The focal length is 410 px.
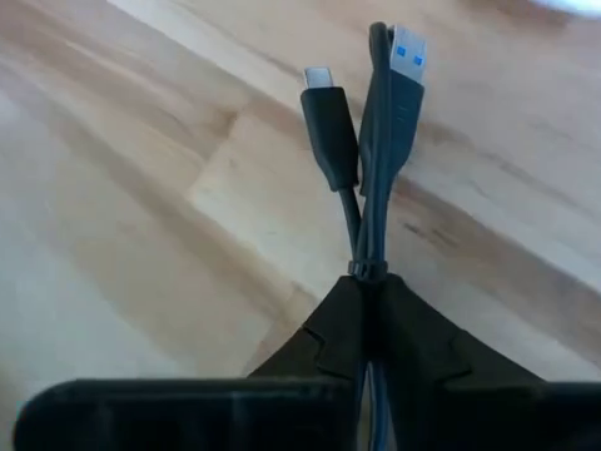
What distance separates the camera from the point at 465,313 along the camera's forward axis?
10.5 cm

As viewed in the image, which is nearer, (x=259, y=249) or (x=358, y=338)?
(x=358, y=338)

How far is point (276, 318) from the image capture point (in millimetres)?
123

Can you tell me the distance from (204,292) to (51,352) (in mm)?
63

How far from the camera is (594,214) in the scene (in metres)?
0.099

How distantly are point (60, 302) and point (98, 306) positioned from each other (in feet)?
0.054

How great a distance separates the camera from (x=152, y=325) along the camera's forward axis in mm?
137

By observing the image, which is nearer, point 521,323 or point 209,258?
point 521,323

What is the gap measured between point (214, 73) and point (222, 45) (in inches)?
0.41

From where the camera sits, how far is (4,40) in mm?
184

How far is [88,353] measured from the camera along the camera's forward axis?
0.471ft

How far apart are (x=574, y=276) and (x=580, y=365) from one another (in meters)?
0.022

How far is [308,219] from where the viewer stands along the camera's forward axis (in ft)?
0.410

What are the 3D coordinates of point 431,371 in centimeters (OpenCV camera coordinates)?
(2.0, 2.2, 6.0)

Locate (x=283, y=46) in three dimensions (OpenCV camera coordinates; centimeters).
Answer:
(-0.5, -6.0, 13.8)

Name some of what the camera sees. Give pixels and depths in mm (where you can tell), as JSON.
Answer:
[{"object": "black USB cable", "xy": [367, 138]}, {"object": "table", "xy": [99, 226], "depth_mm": 151}]

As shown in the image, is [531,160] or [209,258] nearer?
[531,160]

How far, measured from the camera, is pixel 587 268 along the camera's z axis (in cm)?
9.7
